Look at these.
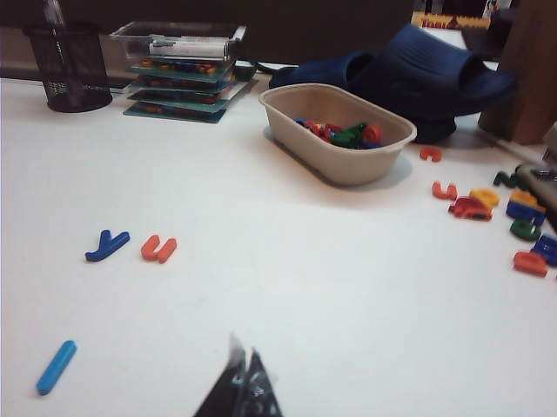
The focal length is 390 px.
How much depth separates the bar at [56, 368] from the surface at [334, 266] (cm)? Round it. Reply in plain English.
The surface at [334, 266] is farther by 8 cm.
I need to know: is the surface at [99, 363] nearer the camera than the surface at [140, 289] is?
yes
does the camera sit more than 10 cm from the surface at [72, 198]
yes
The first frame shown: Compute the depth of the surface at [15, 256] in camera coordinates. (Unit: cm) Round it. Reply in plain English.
30 cm from the camera.
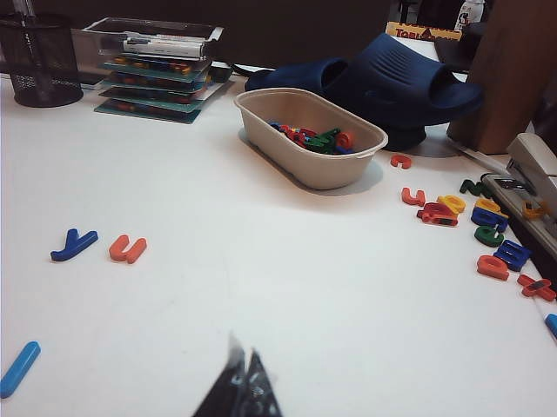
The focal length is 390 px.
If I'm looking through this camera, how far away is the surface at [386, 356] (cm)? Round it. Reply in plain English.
I'd say 25 cm.
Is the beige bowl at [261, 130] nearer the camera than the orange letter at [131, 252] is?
no
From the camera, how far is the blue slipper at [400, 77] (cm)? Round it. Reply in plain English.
It's 46 cm away.
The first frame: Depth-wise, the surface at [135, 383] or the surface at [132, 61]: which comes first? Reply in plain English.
The surface at [135, 383].
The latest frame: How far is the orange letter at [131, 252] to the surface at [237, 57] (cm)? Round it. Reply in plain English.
roughly 47 cm
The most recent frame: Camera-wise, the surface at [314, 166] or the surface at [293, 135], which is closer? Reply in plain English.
Should be the surface at [314, 166].
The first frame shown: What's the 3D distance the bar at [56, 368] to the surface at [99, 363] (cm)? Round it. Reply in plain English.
roughly 2 cm
